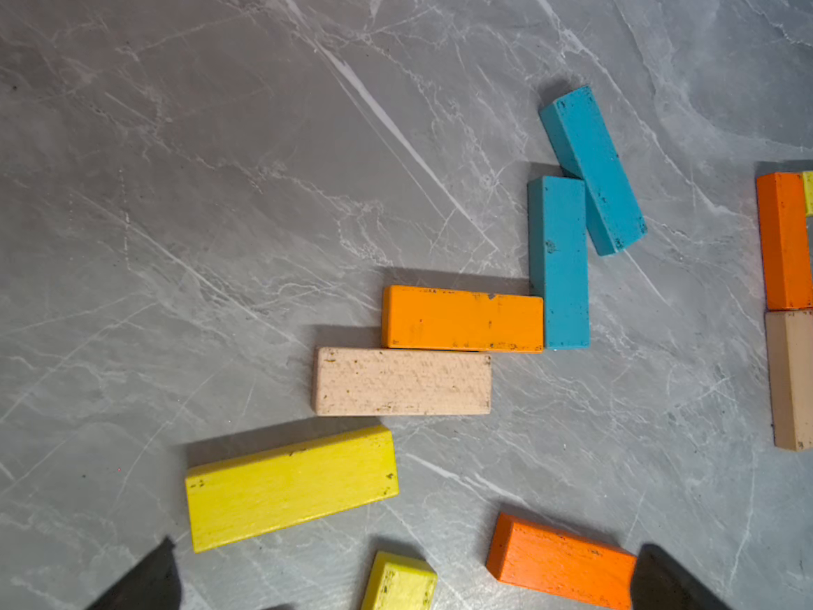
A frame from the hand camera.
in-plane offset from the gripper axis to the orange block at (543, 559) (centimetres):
6.9 to the right, 13.1 down
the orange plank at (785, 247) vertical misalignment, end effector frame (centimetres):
2.4 down
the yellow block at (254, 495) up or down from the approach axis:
down
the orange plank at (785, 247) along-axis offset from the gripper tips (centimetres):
24.3
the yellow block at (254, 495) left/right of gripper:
left
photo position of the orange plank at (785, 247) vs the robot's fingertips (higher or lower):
higher
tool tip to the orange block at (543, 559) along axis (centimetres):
9.9
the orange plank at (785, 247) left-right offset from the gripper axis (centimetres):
25.9 to the right
